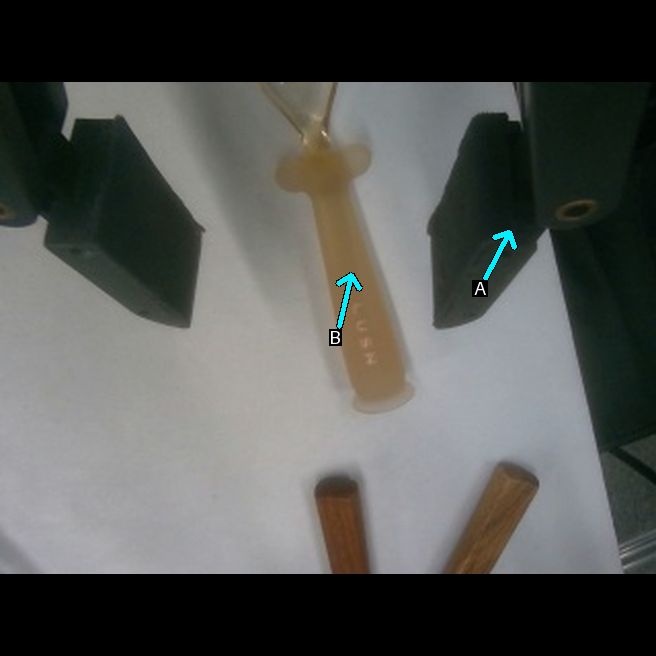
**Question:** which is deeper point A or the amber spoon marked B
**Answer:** The amber spoon marked B.

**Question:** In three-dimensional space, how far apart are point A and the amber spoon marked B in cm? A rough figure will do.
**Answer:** Roughly 7 centimeters.

